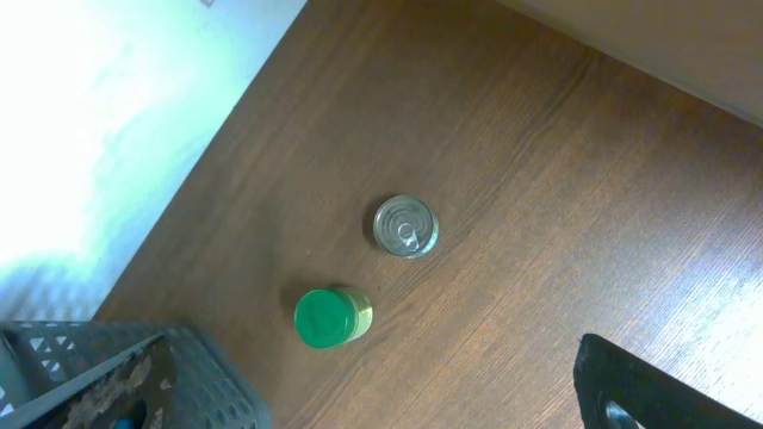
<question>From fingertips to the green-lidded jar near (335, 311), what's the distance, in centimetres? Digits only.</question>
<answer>33.8</answer>
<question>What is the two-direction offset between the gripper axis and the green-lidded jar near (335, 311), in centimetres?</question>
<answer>4.8 left, 20.2 down</answer>
